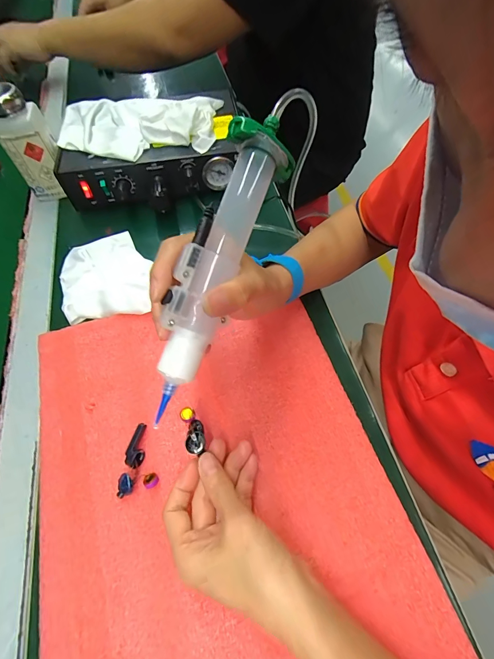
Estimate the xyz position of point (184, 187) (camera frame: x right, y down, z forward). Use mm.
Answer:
(-80, -183, 431)

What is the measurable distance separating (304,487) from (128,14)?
661 mm

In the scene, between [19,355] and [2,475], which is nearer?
[2,475]

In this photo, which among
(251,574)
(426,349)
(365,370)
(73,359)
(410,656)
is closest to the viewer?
(251,574)

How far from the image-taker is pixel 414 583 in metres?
0.232

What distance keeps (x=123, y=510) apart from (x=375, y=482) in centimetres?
19.8

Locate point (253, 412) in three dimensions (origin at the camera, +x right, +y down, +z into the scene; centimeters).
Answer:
(0.6, 7.4, 29.6)

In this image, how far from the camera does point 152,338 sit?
334mm

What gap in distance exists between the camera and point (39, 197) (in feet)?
1.468

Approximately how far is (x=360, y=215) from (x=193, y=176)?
0.210 m

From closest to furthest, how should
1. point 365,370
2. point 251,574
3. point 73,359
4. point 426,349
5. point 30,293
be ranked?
point 251,574, point 426,349, point 73,359, point 30,293, point 365,370

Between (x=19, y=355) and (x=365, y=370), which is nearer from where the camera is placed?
(x=19, y=355)

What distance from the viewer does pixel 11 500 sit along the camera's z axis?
0.274 metres

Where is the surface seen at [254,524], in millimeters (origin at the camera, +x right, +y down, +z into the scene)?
(5, 117, 201)

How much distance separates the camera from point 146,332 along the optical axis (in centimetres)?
33.7

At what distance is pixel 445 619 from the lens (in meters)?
0.222

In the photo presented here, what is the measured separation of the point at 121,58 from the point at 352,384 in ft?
1.958

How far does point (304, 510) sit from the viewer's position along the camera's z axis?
0.842 feet

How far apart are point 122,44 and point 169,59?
0.070 m

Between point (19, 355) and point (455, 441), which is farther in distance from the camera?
point (19, 355)

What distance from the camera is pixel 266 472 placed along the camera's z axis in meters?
0.272

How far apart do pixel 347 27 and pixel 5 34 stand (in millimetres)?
633

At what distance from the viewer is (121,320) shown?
0.346 meters
